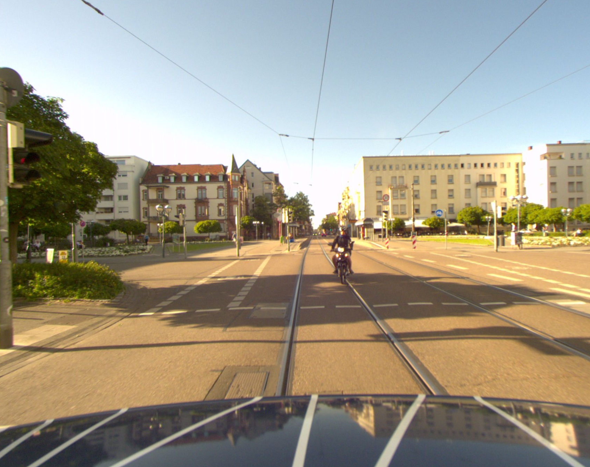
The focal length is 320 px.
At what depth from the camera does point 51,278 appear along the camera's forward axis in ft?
29.1

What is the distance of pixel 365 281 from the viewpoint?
32.8 ft

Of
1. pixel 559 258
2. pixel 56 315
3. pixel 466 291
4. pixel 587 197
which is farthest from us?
pixel 587 197

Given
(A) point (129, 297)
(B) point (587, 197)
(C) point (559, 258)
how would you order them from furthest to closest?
1. (B) point (587, 197)
2. (C) point (559, 258)
3. (A) point (129, 297)

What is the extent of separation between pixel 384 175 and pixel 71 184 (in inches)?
2658

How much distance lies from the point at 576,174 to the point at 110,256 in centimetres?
8118

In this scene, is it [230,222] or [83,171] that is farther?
[230,222]

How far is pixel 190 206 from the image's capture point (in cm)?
7494

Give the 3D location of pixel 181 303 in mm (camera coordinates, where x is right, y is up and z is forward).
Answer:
(-2878, -1800, 8328)

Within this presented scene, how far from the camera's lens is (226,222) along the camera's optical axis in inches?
2932

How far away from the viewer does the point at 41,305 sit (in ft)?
25.9

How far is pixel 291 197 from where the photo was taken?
243 feet

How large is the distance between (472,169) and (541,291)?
72.6m

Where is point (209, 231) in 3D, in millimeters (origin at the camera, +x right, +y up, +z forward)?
(-17675, 422, 67324)

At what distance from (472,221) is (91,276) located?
69861 mm

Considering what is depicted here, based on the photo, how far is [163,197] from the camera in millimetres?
75815

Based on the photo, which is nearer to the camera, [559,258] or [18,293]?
[18,293]

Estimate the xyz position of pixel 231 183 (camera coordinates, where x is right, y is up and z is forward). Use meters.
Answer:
(-14.36, 11.46, 74.12)

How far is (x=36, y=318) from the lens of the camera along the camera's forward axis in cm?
693

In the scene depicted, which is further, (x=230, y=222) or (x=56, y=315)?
(x=230, y=222)

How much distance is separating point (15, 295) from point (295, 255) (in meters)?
15.9

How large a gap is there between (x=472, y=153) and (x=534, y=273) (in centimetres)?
6953

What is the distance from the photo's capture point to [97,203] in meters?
11.7
